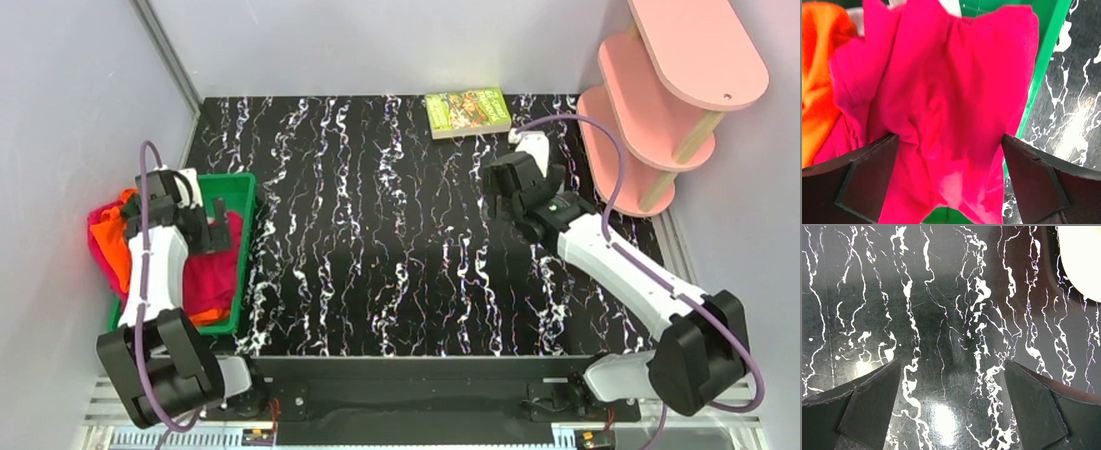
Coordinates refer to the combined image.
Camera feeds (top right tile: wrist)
Looking at the gripper, is the orange shirt at x=820, y=69 off to its left or its right?
[A] left
[B] right
[A]

How far does the crimson-red shirt at x=942, y=93 sit to either side of the jaws?
0.006 m to the left

Depth to the crimson-red shirt at x=942, y=93, please.
[A] 0.054 m
[B] 0.242 m
[C] 0.147 m
[D] 0.089 m
[C]

